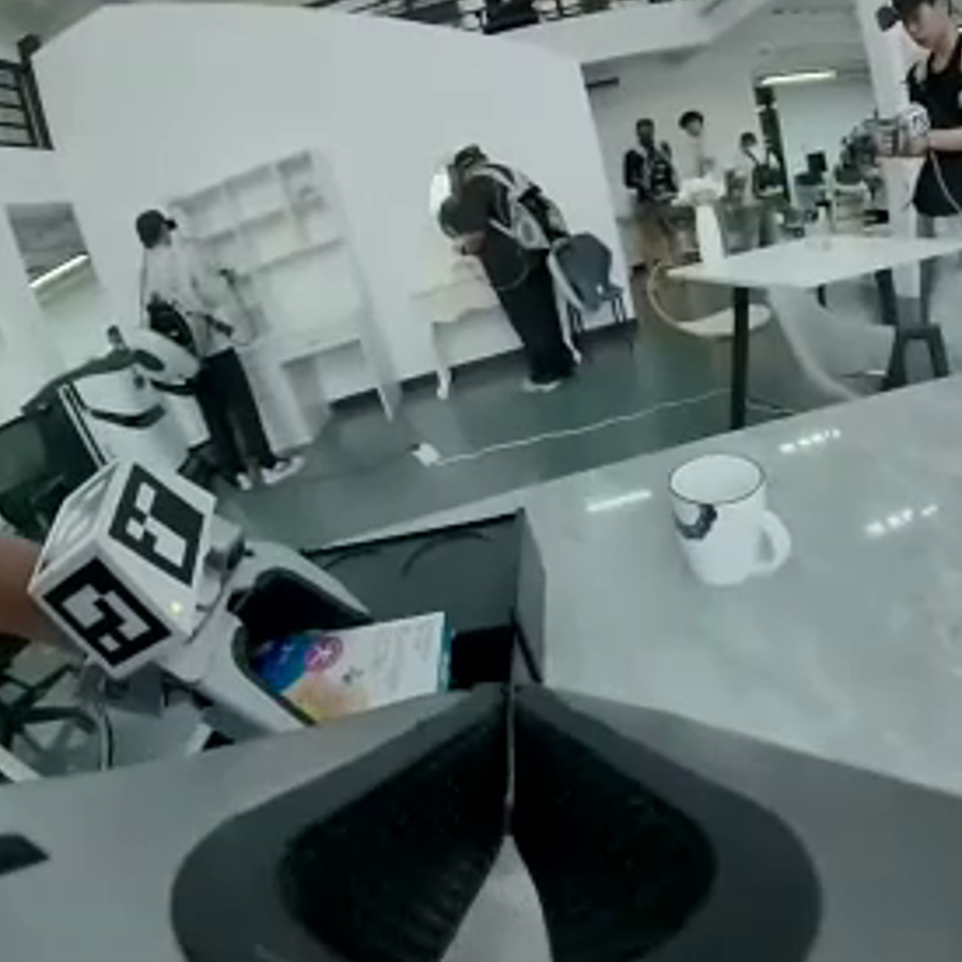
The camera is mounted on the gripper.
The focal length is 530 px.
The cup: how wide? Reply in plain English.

That'd be about 0.069 m.

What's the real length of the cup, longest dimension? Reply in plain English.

Best guess, 0.108 m.

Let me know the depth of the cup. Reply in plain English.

It's roughly 0.397 m from the lens.

